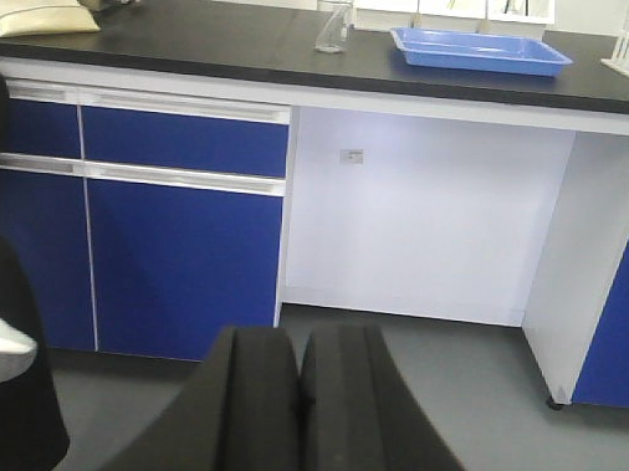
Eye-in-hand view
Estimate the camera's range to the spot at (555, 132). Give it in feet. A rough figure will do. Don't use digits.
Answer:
five feet
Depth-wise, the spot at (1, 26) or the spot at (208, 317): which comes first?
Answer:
the spot at (1, 26)
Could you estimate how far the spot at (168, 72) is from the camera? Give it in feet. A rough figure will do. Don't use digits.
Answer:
three feet
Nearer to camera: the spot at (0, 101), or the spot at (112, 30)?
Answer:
the spot at (0, 101)
